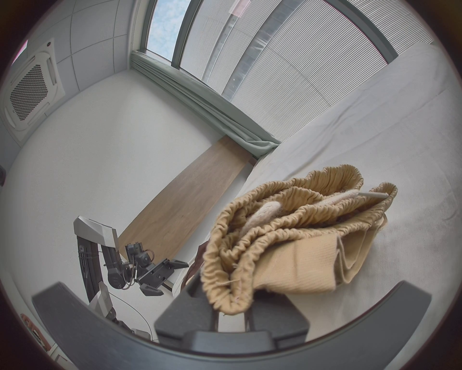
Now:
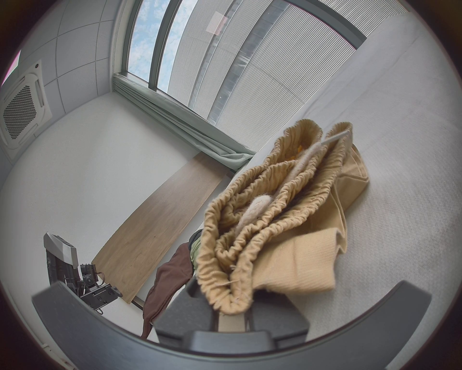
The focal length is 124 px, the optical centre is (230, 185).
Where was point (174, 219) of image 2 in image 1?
[201, 199]
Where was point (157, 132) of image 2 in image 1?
[180, 112]
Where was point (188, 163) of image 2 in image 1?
[213, 146]
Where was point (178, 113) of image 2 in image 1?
[205, 95]
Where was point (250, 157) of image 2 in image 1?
[275, 146]
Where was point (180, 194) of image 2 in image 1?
[207, 175]
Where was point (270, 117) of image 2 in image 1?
[300, 110]
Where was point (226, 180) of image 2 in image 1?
[248, 166]
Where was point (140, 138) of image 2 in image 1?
[163, 117]
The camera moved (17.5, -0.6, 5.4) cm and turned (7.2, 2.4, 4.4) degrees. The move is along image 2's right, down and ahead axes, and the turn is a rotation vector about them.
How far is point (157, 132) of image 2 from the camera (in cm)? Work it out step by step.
In image 1: (180, 112)
Lens distortion: too large to triangulate
Estimated depth ≈ 129.2 cm
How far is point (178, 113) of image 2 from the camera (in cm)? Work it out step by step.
In image 1: (205, 95)
Lens distortion: too large to triangulate
Estimated depth ≈ 112.9 cm
